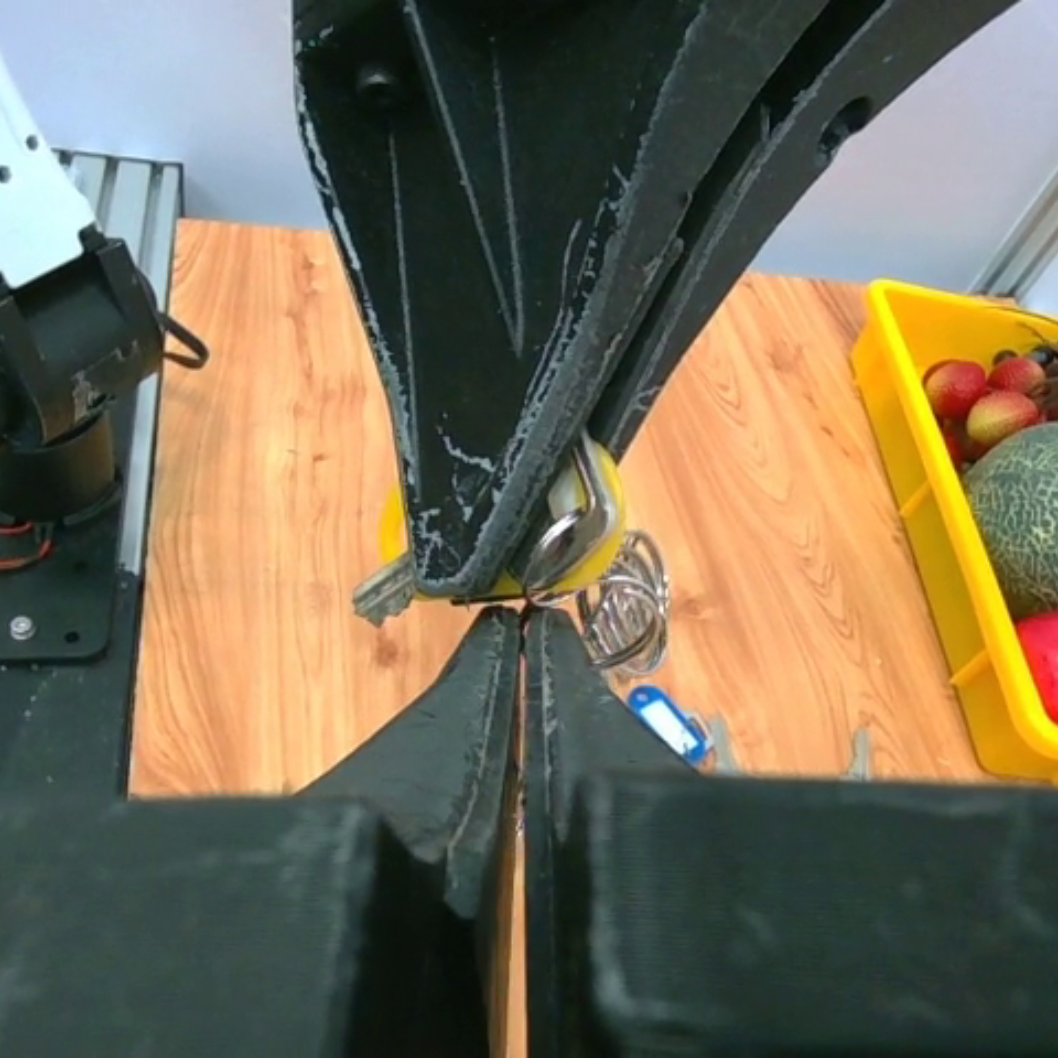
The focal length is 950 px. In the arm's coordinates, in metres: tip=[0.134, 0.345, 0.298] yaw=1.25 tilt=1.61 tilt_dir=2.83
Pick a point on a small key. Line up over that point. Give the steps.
Small key: pixel (384, 594)
Going straight down, the gripper lands at: (483, 637)
Gap right in the picture ≈ -0.016 m
Gap up in the picture ≈ 0.005 m
Picture right, in the arm's axes = (cos(yaw), sin(yaw)) = (cos(1.25), sin(1.25)) = (0.315, 0.949)
Picture up, in the arm's axes = (-sin(yaw), cos(yaw)) = (-0.949, 0.315)
Move = gap right × picture right + gap up × picture up = -0.016 × (0.315, 0.949) + 0.005 × (-0.949, 0.315) = (-0.010, -0.014) m
New position = tip + move = (0.134, 0.345) + (-0.010, -0.014) = (0.124, 0.331) m
Distance to move = √((-0.010)² + (-0.014)²) = 0.017 m
Lined up before the move (within 0.02 m)? 0.017 < 0.02, so yes
